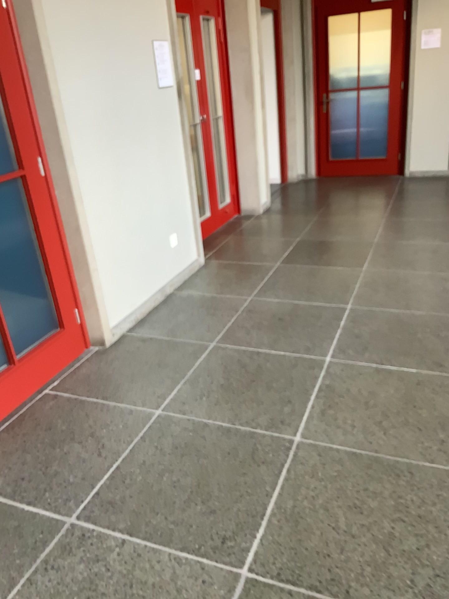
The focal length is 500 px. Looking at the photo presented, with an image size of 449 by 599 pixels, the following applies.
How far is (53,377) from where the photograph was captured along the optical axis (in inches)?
110

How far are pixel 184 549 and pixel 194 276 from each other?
2581 millimetres

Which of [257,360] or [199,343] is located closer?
[257,360]

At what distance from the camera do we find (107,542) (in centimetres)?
178

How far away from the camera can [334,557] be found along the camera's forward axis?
5.42 ft

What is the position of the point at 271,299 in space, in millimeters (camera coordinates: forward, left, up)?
(3537, -323, -12)

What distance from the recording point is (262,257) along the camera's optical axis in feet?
14.2

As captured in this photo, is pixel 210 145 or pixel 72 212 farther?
pixel 210 145

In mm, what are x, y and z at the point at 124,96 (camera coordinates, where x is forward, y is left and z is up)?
(3141, 635, 1262)

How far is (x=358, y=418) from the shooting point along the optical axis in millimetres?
2291

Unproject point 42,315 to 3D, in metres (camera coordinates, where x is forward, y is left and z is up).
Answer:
(2.69, 0.98, -0.10)

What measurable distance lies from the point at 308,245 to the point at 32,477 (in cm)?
310

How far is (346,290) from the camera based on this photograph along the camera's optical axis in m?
3.57

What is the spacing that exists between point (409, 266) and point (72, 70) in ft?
8.86

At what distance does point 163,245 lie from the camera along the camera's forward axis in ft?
12.3

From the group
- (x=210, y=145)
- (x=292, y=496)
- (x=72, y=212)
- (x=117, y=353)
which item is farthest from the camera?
(x=210, y=145)

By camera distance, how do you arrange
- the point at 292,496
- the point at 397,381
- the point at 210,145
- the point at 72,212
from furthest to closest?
the point at 210,145 > the point at 72,212 > the point at 397,381 > the point at 292,496

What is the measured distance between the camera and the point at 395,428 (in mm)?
2213

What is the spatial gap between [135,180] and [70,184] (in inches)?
26.6

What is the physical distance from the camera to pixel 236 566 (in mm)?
1646

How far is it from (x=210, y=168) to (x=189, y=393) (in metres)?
2.96

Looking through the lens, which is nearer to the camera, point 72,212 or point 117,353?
point 72,212

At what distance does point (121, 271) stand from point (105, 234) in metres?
0.29
